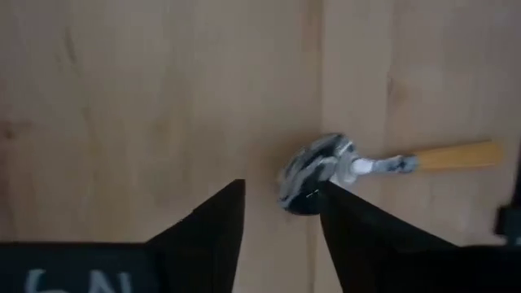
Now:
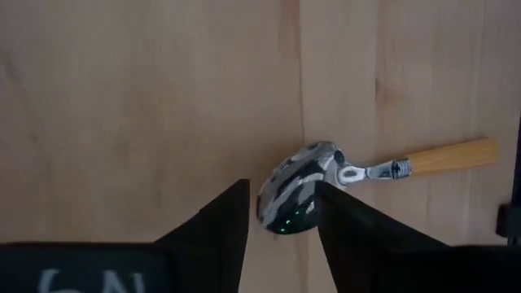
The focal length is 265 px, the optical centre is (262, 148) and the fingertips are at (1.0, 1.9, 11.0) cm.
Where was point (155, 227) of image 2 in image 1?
[180, 206]
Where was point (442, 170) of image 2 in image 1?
[445, 168]
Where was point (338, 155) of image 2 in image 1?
[349, 147]
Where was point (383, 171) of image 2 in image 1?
[390, 165]
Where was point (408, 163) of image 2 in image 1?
[414, 159]
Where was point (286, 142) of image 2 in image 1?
[303, 133]
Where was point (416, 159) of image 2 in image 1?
[421, 157]
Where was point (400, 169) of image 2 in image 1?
[406, 165]
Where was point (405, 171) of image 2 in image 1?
[411, 167]
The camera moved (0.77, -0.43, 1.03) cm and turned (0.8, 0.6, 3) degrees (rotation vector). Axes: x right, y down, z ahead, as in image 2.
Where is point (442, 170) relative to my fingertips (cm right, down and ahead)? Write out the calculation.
Same point in image 1: (445, 168)
Lens distortion: small
Corrected for the turn = (445, 168) rotated by (-0.8, -0.6, -3) degrees = (442, 162)
Shift in y = 162 - 170 = -8 px, too small to triangulate
Estimated depth ≈ 16.0 cm
Right of the camera = (x - centre x) × depth / focal length = (442 - 262) × 16.0 / 265 = 10.9 cm
Down from the camera = (y - centre y) × depth / focal length = (170 - 148) × 16.0 / 265 = 1.3 cm
Offset = (right, down, depth) - fingertips = (10.9, 1.3, 16.0) - (1.0, 1.9, 11.0) = (9.9, -0.6, 5.0) cm
Is that point where the fingertips would close? no
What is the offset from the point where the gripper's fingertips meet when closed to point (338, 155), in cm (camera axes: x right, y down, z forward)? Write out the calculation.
Same point in image 1: (349, 147)
Lens distortion: small
Corrected for the turn = (349, 147) rotated by (-0.8, -0.6, -3) degrees = (346, 146)
Shift in y = 146 - 155 = -9 px, too small to triangulate
Estimated depth ≈ 11.9 cm
Right of the camera = (x - centre x) × depth / focal length = (338 - 262) × 11.9 / 265 = 3.4 cm
Down from the camera = (y - centre y) × depth / focal length = (155 - 148) × 11.9 / 265 = 0.3 cm
Offset = (right, down, depth) - fingertips = (3.4, 0.3, 11.9) - (1.0, 1.9, 11.0) = (2.4, -1.6, 0.9) cm
Is that point where the fingertips would close? maybe
